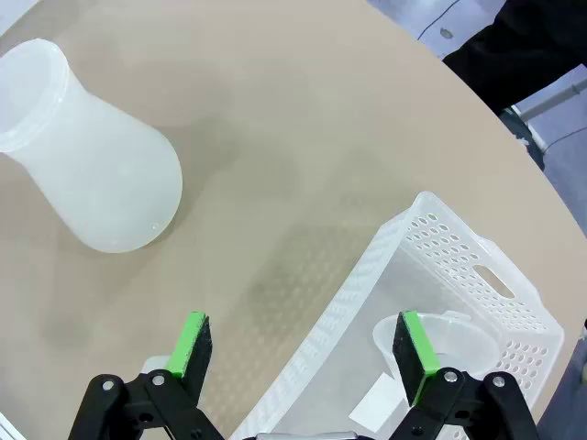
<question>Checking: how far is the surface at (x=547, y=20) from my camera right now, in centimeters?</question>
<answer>51.0 centimeters</answer>
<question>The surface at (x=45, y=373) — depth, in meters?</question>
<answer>0.211 meters</answer>
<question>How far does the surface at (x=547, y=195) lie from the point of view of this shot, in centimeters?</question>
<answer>33.3 centimeters</answer>
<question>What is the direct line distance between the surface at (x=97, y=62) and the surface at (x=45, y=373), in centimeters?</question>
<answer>29.5 centimeters</answer>
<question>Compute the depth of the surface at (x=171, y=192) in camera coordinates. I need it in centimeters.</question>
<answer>22.9 centimeters</answer>
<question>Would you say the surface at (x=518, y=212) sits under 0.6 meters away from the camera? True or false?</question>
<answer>true</answer>
